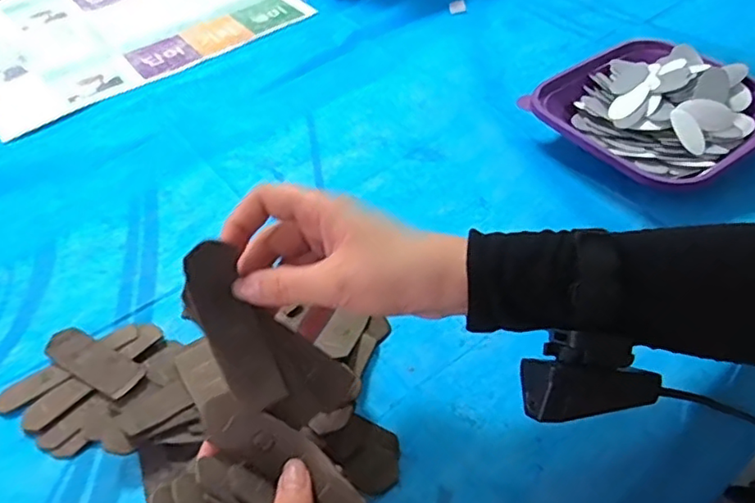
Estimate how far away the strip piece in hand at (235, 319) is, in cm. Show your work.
Edge pixels: (194, 247), (278, 405)
Actual size ≈ 9.2 cm
Size in pixels = √((278 - 194)² + (405 - 247)²) = 179 px
Focal length ≈ 590 px
Depth = focal length · actual size / size in pixels = 590 · 9.2 / 179 = 30.3 cm
